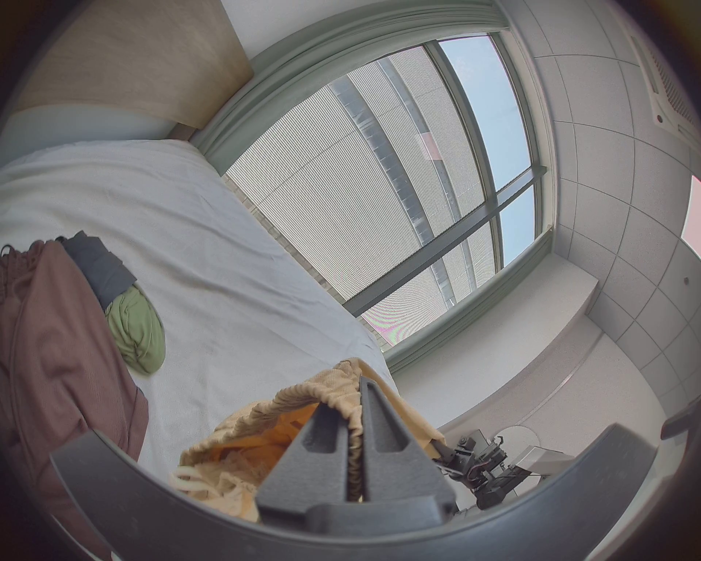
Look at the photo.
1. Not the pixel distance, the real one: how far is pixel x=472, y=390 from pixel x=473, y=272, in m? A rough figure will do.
Roughly 1.2 metres
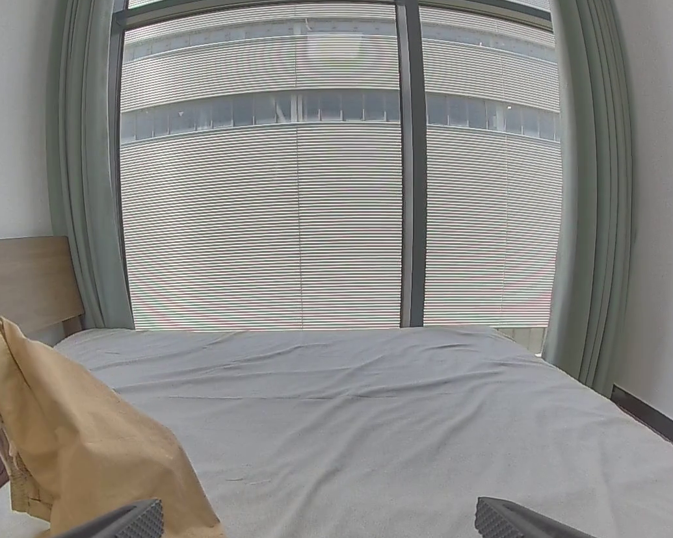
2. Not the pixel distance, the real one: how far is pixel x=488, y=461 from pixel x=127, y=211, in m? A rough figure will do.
Roughly 1.8 metres
